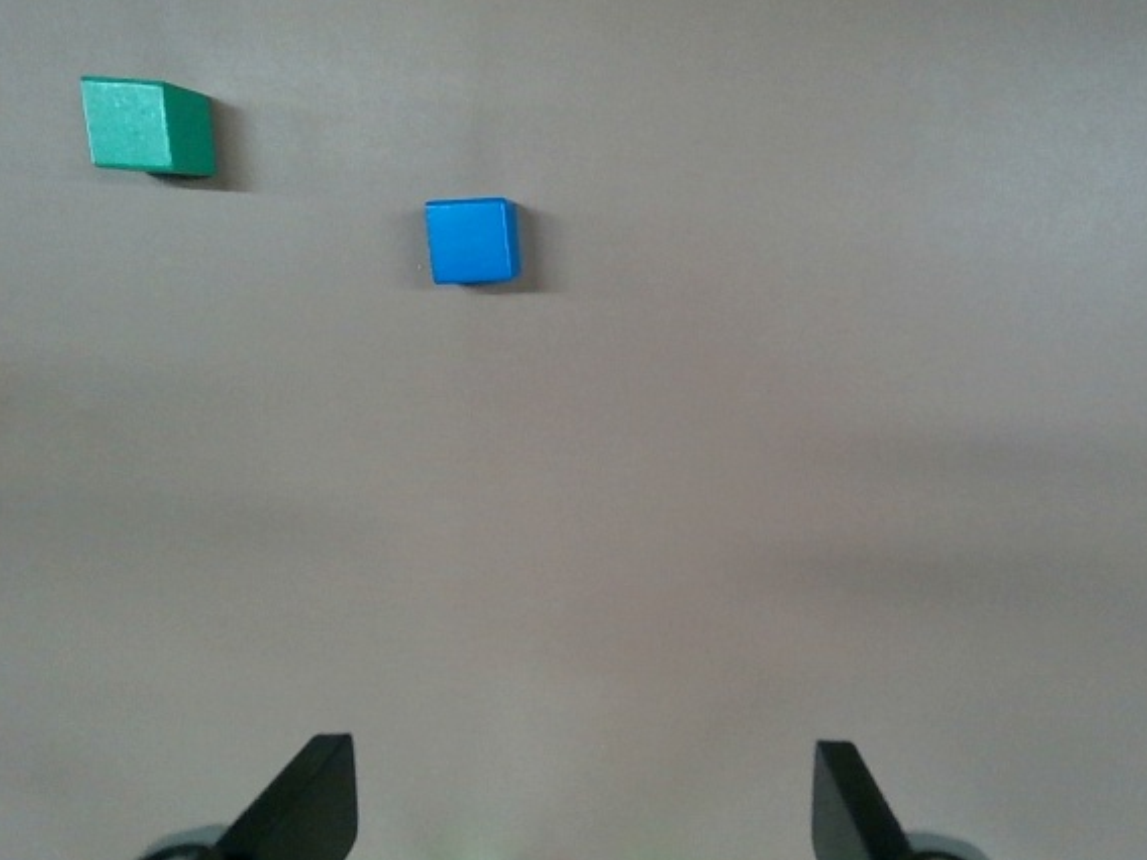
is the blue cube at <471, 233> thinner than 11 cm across Yes
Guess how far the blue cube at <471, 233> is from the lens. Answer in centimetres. 48.2 cm
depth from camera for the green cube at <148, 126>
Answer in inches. 18.2 in
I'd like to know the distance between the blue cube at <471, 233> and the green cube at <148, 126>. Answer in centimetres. 19.9 cm
